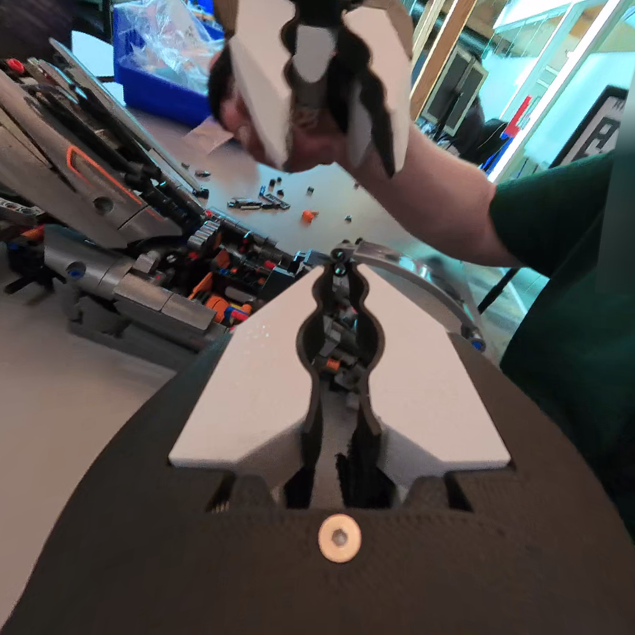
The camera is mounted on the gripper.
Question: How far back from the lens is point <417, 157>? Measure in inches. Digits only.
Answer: 12.6

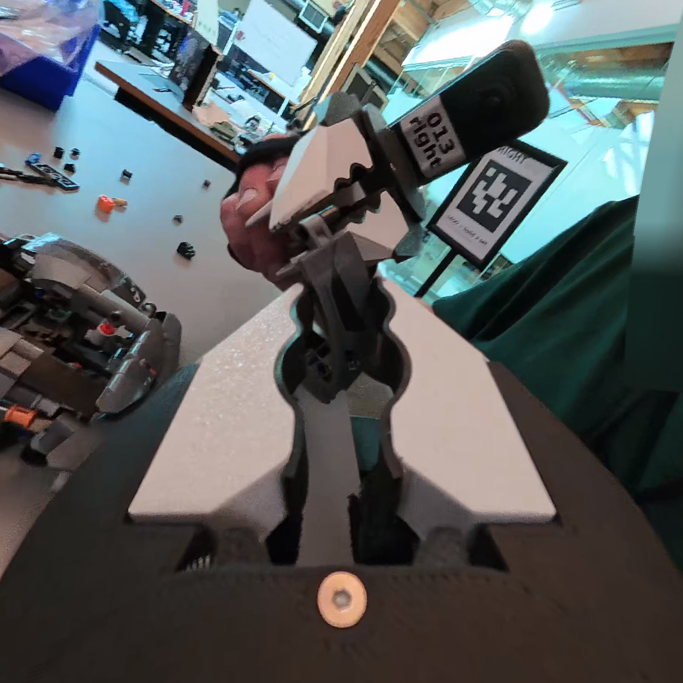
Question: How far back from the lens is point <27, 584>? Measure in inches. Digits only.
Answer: 2.2

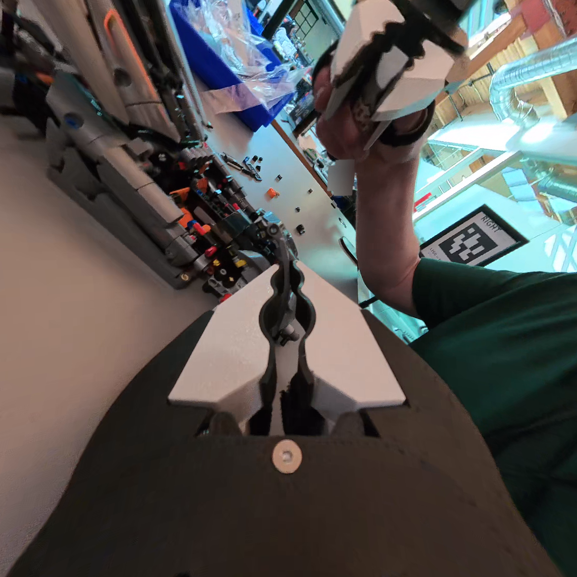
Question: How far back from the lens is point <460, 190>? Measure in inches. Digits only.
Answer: 139.7

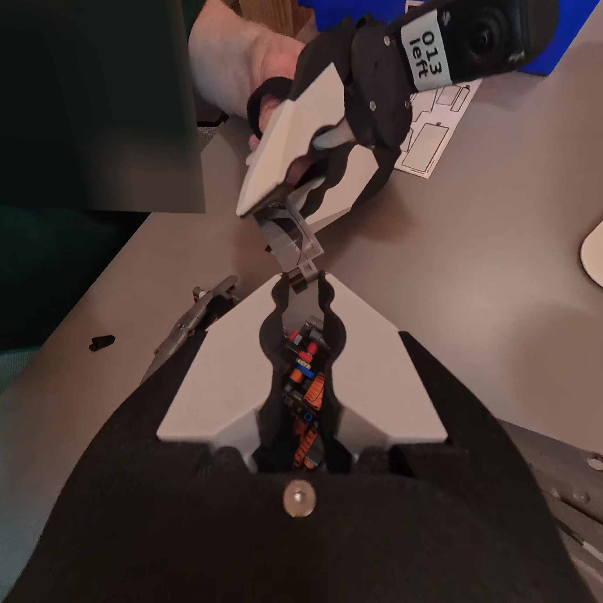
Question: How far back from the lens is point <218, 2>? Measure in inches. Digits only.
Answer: 11.9

